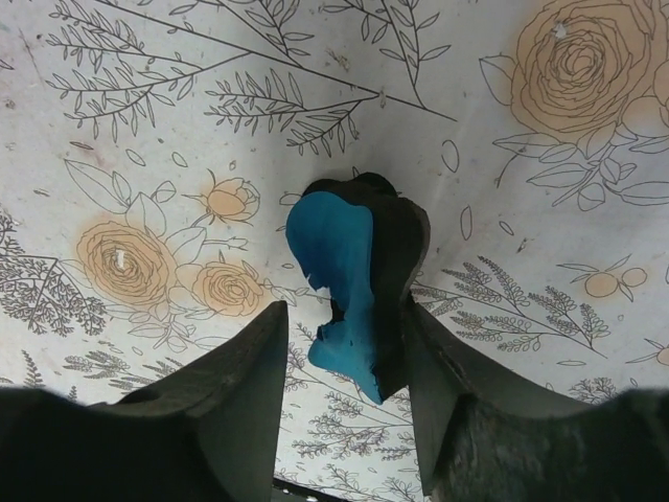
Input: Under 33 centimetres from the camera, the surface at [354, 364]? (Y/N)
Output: Y.
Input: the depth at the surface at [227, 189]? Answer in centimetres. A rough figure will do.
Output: Around 16 centimetres.
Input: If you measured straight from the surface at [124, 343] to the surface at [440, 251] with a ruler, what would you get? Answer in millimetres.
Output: They're about 145 millimetres apart.
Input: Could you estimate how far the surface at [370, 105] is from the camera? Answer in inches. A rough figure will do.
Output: Around 5 inches.
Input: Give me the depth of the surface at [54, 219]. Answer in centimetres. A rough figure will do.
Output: It's about 17 centimetres away.
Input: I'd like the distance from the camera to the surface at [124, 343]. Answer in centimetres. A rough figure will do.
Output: 20 centimetres, roughly.
